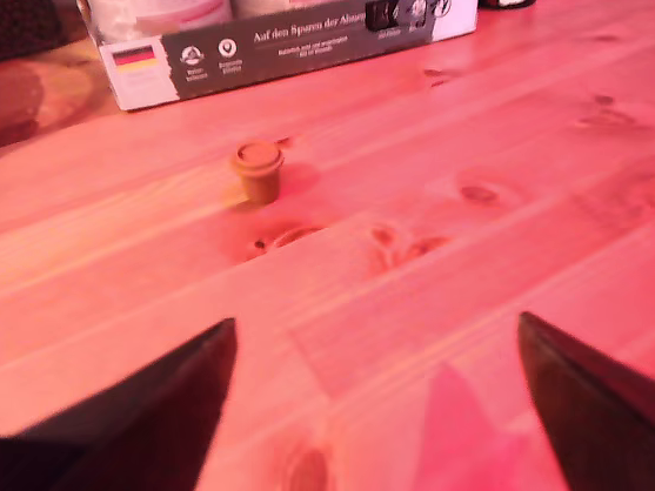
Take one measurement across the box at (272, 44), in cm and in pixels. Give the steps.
Physical size ≈ 30.3 cm
Endpoints: (106, 71), (476, 12)
Size in pixels = √((476 − 106)² + (71 − 12)²) = 375 px
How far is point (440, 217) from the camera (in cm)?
30.7
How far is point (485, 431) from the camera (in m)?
0.214
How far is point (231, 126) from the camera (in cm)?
38.0
